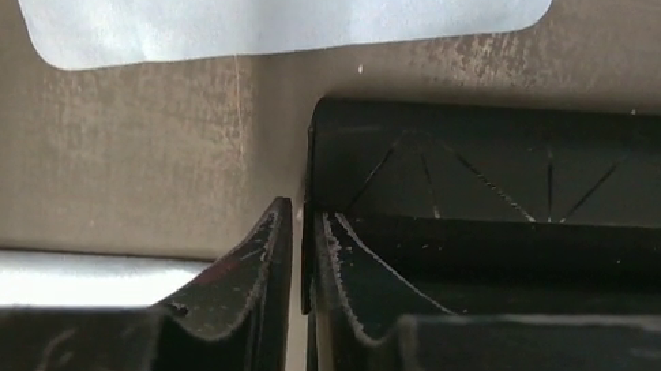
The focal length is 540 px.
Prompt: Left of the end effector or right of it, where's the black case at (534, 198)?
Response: right

